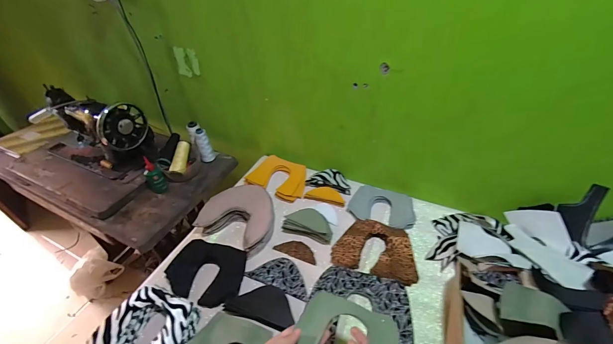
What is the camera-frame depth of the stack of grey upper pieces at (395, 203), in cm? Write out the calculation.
Opposite edges: (348, 201), (415, 217)
Actual span across the view: about 17.6 cm
Apparent span = sqrt((415 - 348)^2 + (217 - 201)^2) = 69 px
Focal length: about 290 px
Distance = focal length * actual span / apparent span = 290 * 17.6 / 69 = 74.0 cm
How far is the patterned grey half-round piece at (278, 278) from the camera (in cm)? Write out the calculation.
Opposite edges: (246, 272), (307, 298)
Actual span across the view: about 14.6 cm
Apparent span = sqrt((307 - 246)^2 + (298 - 272)^2) = 66 px
Distance = focal length * actual span / apparent span = 290 * 14.6 / 66 = 64.2 cm
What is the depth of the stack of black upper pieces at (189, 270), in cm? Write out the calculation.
Opposite edges: (165, 269), (238, 293)
Actual span across the view: about 16.9 cm
Apparent span = sqrt((238 - 165)^2 + (293 - 269)^2) = 77 px
Distance = focal length * actual span / apparent span = 290 * 16.9 / 77 = 63.6 cm
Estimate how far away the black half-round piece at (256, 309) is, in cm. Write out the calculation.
Opposite edges: (228, 300), (294, 323)
Actual span across the view: about 14.2 cm
Apparent span = sqrt((294 - 228)^2 + (323 - 300)^2) = 70 px
Distance = focal length * actual span / apparent span = 290 * 14.2 / 70 = 58.8 cm
